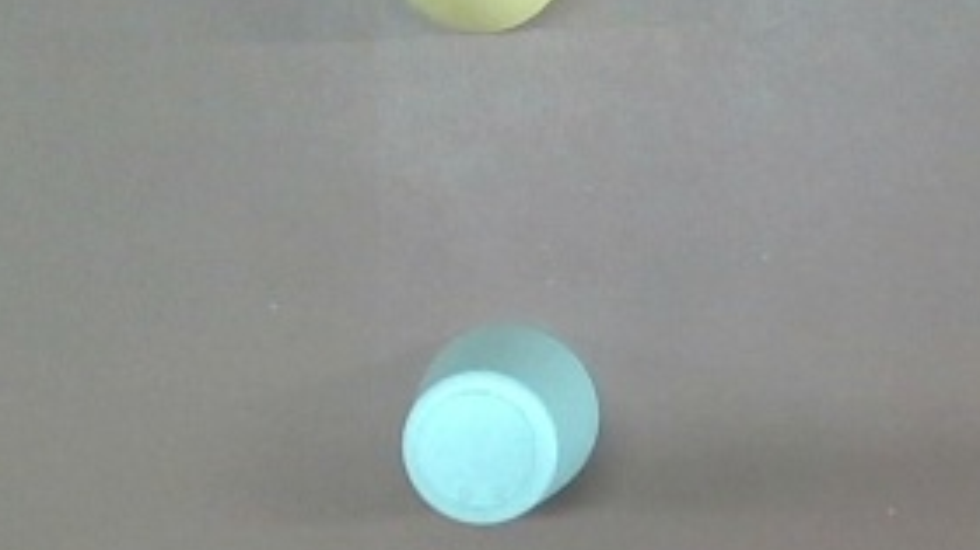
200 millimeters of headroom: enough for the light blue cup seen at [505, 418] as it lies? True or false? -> true
